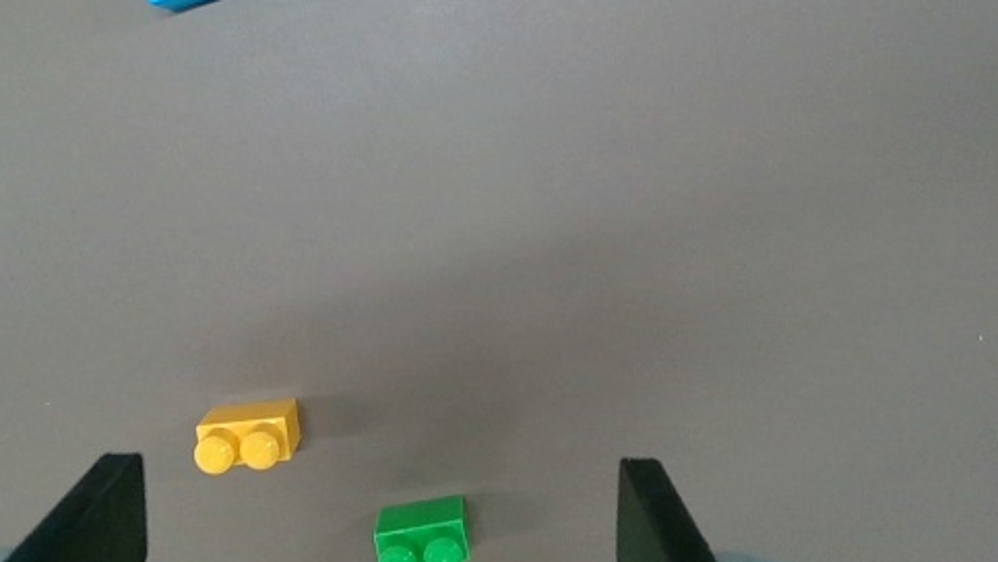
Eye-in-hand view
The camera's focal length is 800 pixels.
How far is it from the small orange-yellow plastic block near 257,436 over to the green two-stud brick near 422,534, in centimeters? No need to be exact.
Measured point to point, the small orange-yellow plastic block near 257,436 and the green two-stud brick near 422,534 are 13 cm apart.
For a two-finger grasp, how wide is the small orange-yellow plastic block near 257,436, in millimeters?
The real-world width of the small orange-yellow plastic block near 257,436 is close to 44 mm.
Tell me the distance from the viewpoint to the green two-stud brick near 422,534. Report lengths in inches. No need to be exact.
From the lens, the green two-stud brick near 422,534 is about 22 in away.
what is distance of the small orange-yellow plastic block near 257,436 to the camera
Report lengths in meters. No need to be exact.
The small orange-yellow plastic block near 257,436 lies at roughly 0.53 m from the camera.
